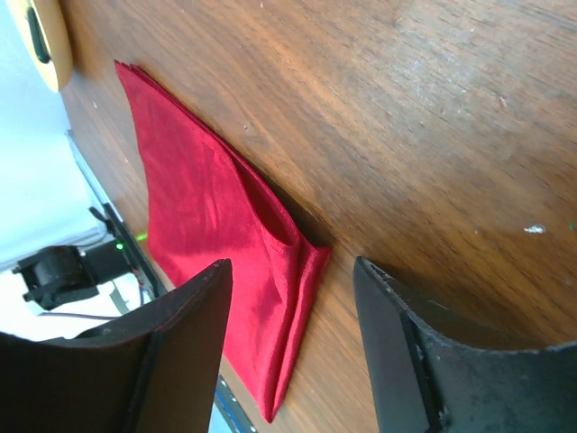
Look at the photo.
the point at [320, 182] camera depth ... 15.0 cm
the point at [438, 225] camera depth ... 11.2 cm
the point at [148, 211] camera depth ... 42.2 cm
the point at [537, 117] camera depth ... 8.0 cm
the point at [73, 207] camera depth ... 83.0 cm
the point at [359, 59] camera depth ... 11.2 cm
